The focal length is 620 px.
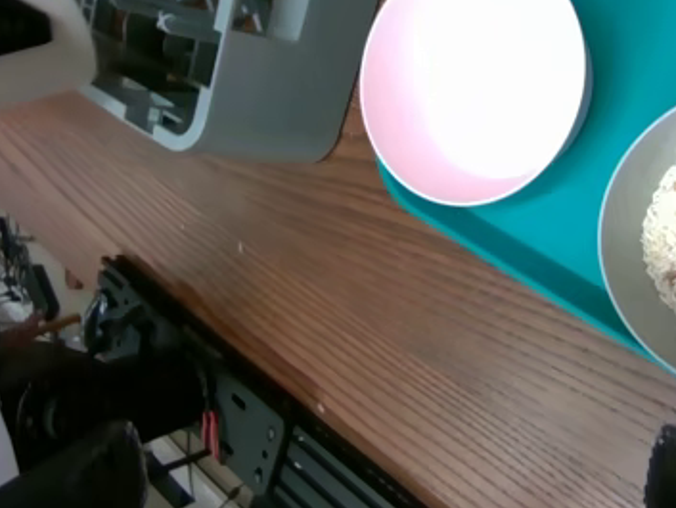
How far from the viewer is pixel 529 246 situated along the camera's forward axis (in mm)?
320

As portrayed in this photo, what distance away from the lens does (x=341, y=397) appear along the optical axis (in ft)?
1.40

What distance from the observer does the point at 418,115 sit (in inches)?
12.73

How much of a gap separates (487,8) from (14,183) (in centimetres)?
59.5

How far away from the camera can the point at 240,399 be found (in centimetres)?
45.8

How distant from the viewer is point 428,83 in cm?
32.2

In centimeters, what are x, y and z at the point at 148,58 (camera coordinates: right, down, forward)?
(-14.4, -15.0, 48.3)

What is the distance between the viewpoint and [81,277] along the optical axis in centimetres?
63.2

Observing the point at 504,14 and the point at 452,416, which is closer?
the point at 504,14

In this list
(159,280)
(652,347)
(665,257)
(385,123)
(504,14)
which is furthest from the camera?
(159,280)

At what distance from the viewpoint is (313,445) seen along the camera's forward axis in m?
0.42

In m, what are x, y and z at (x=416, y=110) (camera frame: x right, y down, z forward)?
(0.042, -0.076, 0.324)

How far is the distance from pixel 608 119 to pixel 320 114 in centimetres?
17.0

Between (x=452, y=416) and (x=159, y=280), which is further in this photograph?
(x=159, y=280)

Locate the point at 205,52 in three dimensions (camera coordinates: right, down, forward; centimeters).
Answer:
(-9.5, -14.7, 45.8)

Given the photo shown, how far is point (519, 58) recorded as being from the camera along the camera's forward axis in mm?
290

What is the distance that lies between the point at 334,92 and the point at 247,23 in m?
0.07

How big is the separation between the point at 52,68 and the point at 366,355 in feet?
0.80

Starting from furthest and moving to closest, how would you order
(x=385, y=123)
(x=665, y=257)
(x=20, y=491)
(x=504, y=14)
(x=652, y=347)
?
(x=385, y=123) → (x=504, y=14) → (x=665, y=257) → (x=652, y=347) → (x=20, y=491)

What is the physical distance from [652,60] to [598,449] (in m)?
0.20

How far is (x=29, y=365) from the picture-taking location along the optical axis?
1.251ft

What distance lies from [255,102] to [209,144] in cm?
3.4

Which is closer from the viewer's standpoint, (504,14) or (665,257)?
(665,257)
